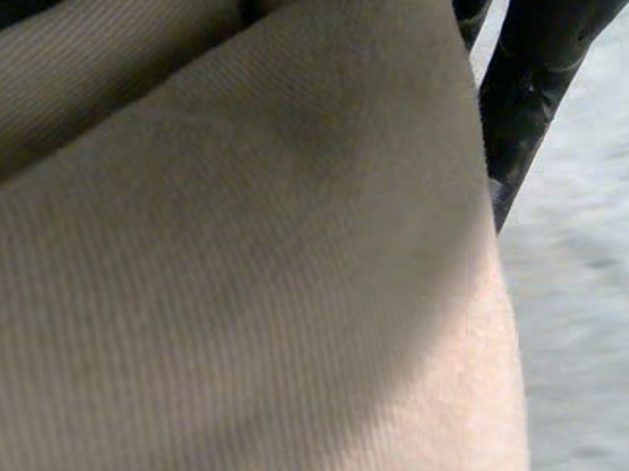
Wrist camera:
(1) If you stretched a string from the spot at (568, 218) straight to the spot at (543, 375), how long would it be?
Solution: approx. 0.132 m
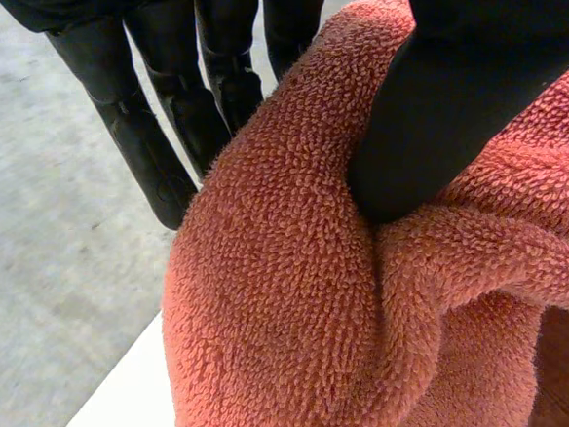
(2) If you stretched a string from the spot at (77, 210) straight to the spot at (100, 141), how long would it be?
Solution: approx. 0.119 m
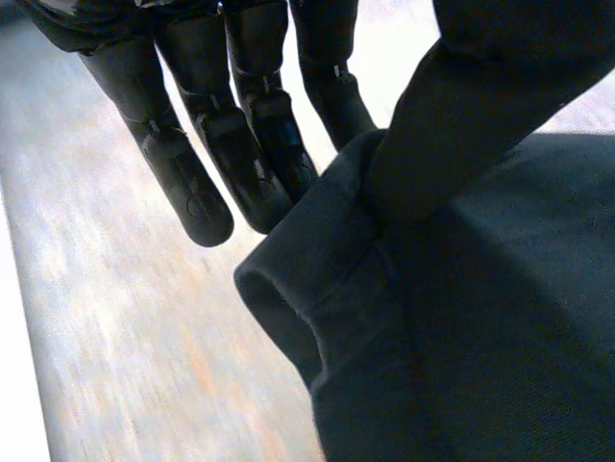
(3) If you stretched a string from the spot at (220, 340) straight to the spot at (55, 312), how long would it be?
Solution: approx. 0.306 m
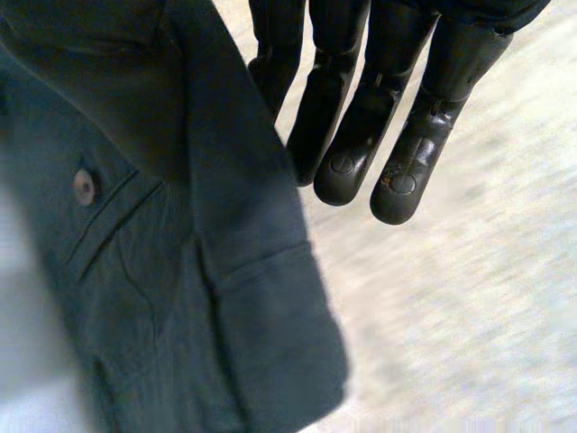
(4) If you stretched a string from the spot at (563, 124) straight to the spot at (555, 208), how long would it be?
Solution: approx. 0.126 m
